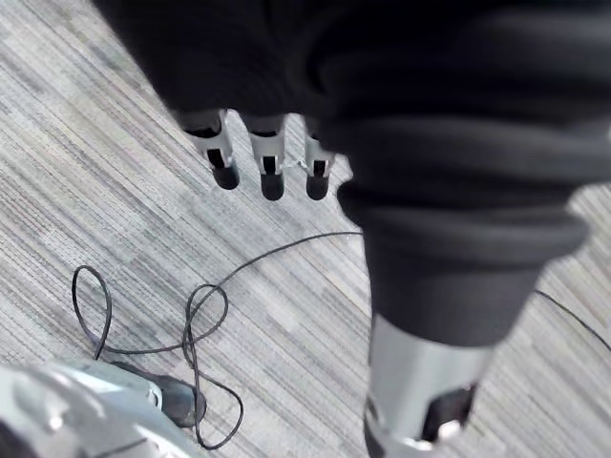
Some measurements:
Operator: Which lies at a shorter distance from the camera: the spot at pixel x=175, y=309 or the spot at pixel x=464, y=352?
Robot: the spot at pixel x=464, y=352
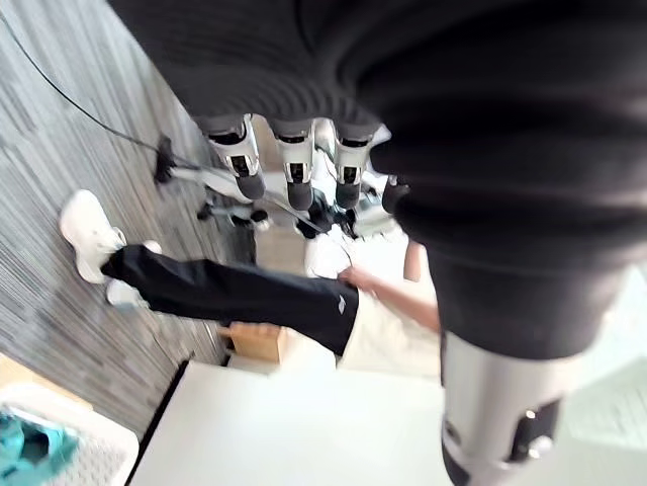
Operator: Which lies at a shorter distance from the camera: the spot at pixel x=156, y=163 or the spot at pixel x=83, y=37?
Robot: the spot at pixel x=83, y=37
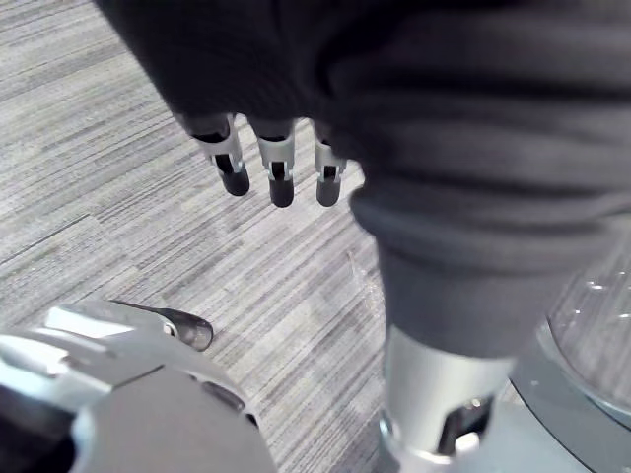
Operator: Which lies at a shorter distance from the camera: the spot at pixel x=104, y=256 or the spot at pixel x=107, y=408?
Robot: the spot at pixel x=107, y=408
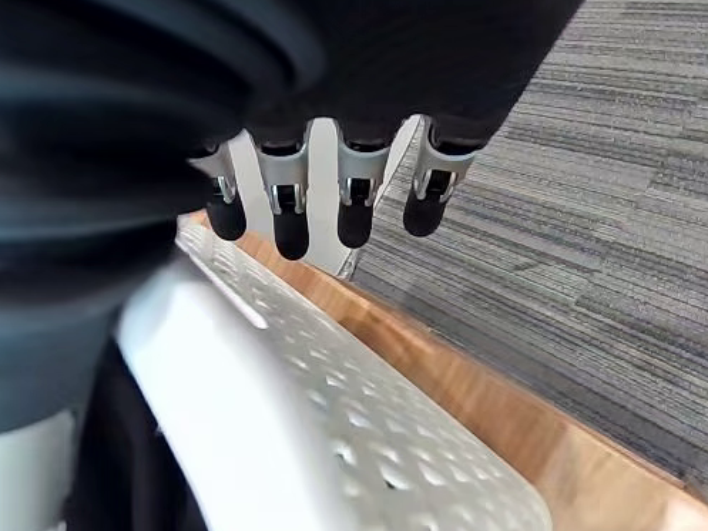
Operator: Which lies at a shorter distance from the camera: the spot at pixel x=292, y=340 or the spot at pixel x=443, y=164?
Robot: the spot at pixel x=443, y=164
